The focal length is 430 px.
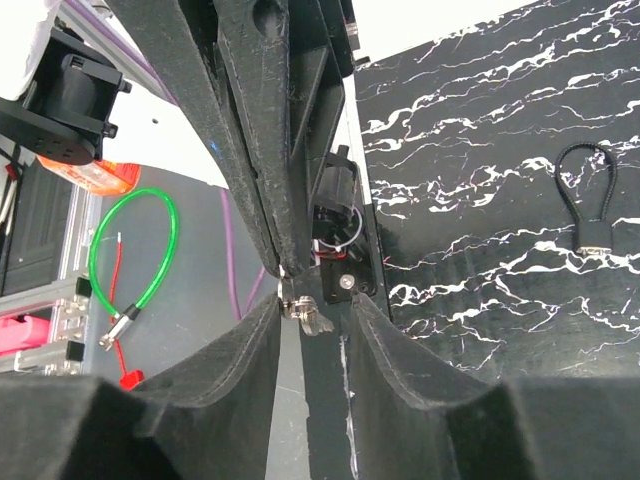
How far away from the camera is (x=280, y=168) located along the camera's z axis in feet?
0.42

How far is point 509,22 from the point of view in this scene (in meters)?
0.61

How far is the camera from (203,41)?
0.12m

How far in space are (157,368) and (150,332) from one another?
59 millimetres

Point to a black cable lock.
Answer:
(592, 239)

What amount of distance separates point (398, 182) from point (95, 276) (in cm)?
53.0

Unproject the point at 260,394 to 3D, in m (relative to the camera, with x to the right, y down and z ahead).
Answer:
(-0.013, 0.033, 0.092)

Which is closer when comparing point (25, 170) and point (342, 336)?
point (342, 336)

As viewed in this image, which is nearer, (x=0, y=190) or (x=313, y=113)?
(x=313, y=113)

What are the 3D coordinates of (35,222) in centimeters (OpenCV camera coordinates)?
(-142.6, -8.8, 215.4)

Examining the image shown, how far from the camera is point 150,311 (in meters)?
0.67

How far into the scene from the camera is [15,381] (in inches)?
1.35

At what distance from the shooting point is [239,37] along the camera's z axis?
11.5 centimetres

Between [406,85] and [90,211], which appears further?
[90,211]

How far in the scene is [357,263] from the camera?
562mm

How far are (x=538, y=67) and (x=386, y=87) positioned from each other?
205 millimetres

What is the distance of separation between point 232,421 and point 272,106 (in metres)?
0.09

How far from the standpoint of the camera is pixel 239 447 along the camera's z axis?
0.07m
